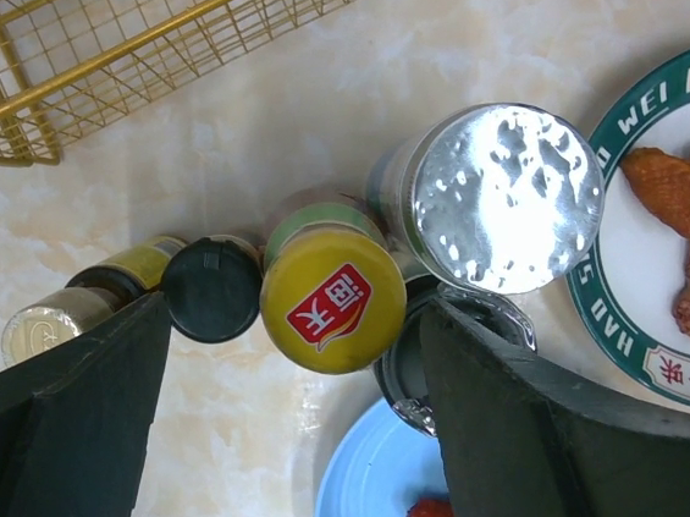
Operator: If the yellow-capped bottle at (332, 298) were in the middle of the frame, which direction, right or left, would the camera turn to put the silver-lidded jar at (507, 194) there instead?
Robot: right
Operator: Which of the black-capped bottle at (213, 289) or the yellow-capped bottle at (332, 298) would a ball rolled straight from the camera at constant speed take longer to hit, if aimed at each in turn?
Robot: the black-capped bottle
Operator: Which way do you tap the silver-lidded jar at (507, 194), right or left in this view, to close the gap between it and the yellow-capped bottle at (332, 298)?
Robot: left
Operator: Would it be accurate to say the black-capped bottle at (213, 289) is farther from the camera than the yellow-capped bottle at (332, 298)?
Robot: yes
